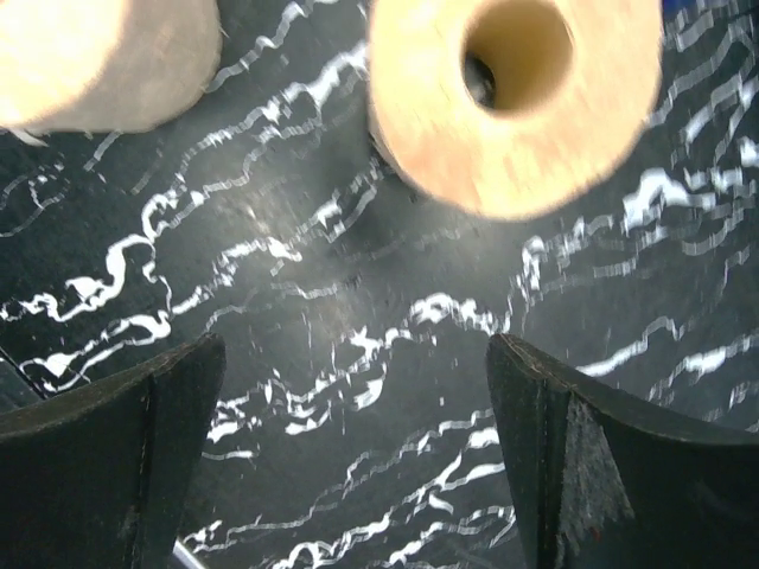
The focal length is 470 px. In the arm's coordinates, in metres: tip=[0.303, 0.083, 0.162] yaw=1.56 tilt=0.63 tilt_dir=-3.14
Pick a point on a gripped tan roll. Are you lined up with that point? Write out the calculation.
Gripped tan roll: at (575, 68)
Going straight down, the gripper lands at: (363, 255)
Gap right in the picture ≈ 0.078 m
Gap up in the picture ≈ 0.089 m
Picture right, in the arm's axes = (cos(yaw), sin(yaw)) = (cos(1.56), sin(1.56)) = (0.011, 1.000)
Picture up, in the arm's axes = (-sin(yaw), cos(yaw)) = (-1.000, 0.011)
Move = gap right · picture right + gap up · picture up = 0.078 · (0.011, 1.000) + 0.089 · (-1.000, 0.011) = (-0.088, 0.079) m
Target = tip + move = (0.303, 0.083) + (-0.088, 0.079) = (0.215, 0.162) m
Distance to move = √((-0.088)² + 0.079²) = 0.118 m
Lined up (within 0.02 m)? 0.118 ≥ 0.02, so no
